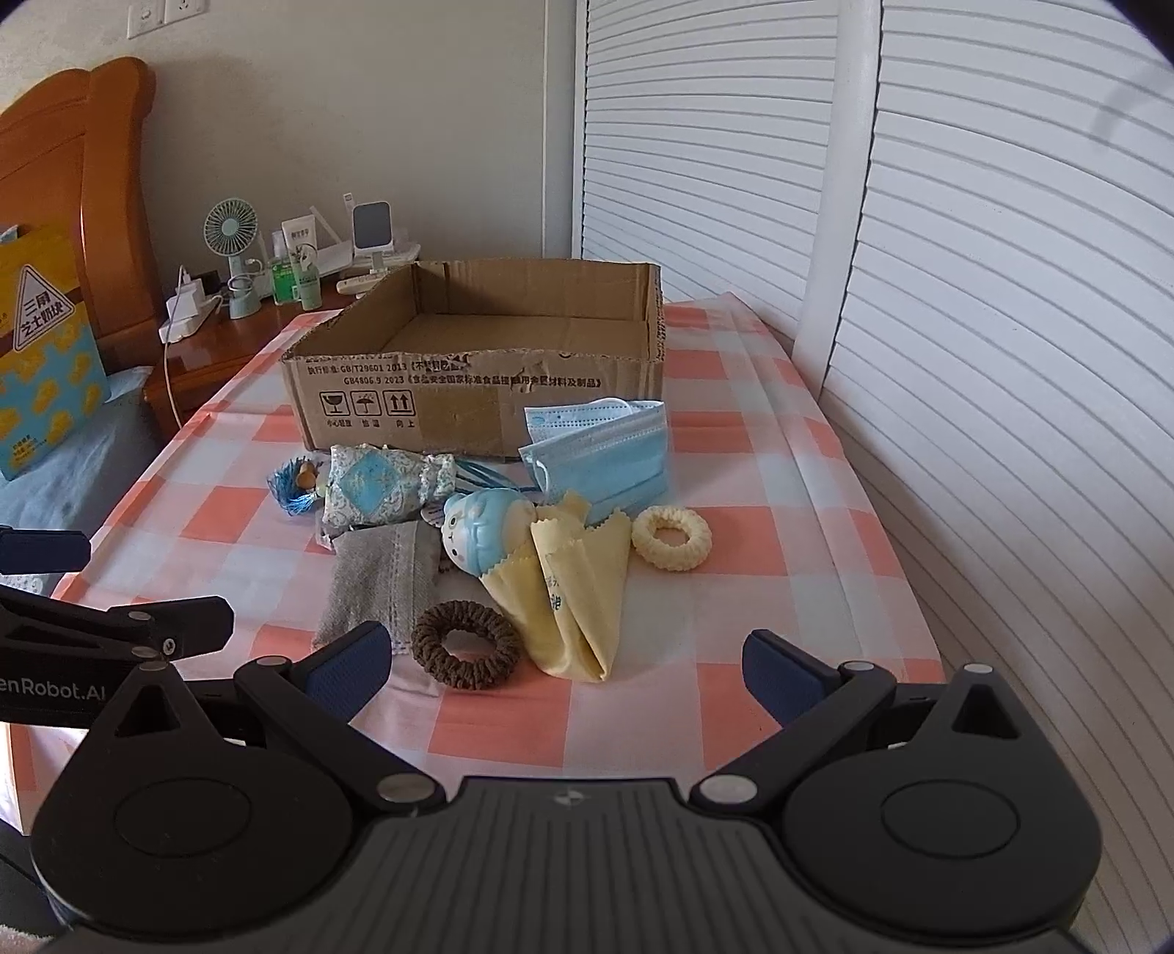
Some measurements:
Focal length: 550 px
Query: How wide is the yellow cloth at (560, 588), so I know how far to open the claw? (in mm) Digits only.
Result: 67
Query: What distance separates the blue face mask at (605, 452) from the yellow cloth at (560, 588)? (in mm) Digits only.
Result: 94
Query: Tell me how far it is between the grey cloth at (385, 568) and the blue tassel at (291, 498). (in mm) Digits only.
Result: 119
